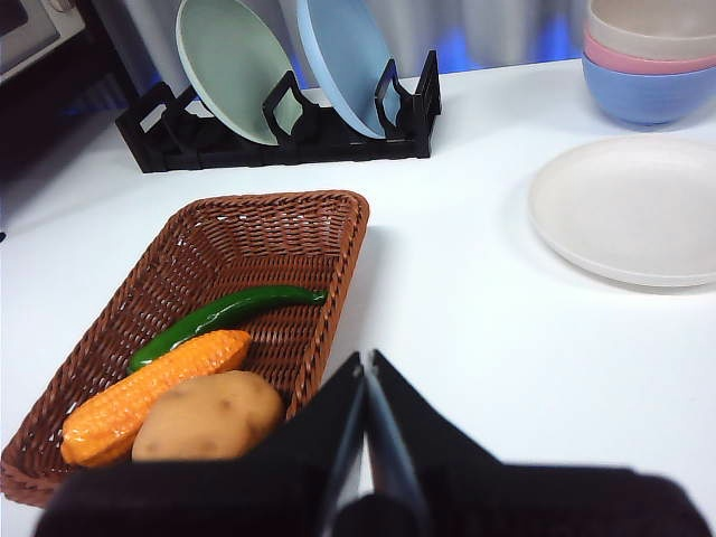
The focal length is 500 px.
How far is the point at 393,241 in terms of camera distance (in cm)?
49.1

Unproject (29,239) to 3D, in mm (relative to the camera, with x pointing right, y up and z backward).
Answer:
(-413, 33, -620)

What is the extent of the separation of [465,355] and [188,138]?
50.4 centimetres

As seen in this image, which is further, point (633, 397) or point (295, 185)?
point (295, 185)

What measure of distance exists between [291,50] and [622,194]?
1.739 ft

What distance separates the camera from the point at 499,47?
72.2 centimetres

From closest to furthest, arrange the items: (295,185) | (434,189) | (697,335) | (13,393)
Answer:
1. (697,335)
2. (13,393)
3. (434,189)
4. (295,185)

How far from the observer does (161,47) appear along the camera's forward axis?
784 millimetres

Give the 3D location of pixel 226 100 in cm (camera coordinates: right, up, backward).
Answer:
(-16.5, 19.6, -59.3)

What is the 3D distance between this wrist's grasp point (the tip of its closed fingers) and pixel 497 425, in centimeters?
22.9

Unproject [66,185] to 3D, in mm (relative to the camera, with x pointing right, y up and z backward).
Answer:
(-421, 115, -710)

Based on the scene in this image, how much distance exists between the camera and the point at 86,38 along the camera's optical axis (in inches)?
30.85

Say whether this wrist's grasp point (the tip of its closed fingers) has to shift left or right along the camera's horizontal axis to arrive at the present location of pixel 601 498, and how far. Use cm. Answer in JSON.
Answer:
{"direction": "right", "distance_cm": 2.5}

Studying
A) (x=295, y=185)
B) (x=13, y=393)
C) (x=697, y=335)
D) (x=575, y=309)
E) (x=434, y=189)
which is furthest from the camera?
(x=295, y=185)

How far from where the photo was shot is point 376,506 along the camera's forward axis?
0.090m

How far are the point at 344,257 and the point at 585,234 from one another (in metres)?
0.214

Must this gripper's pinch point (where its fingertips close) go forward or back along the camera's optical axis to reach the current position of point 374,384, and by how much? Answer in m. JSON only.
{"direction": "back", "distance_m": 0.026}

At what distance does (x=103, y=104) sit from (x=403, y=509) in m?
0.995

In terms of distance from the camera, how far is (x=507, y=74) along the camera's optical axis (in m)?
0.713

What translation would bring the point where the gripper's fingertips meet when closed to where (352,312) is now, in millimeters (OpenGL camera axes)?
(-12, -13, -296)

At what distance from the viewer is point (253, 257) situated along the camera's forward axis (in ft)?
1.611

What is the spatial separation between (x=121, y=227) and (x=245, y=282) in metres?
0.230

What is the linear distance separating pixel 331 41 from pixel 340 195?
8.94 inches

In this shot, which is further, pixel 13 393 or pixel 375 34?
pixel 375 34

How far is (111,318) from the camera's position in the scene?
1.280ft

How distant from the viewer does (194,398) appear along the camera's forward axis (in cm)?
30.1

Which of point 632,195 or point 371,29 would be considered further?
point 371,29
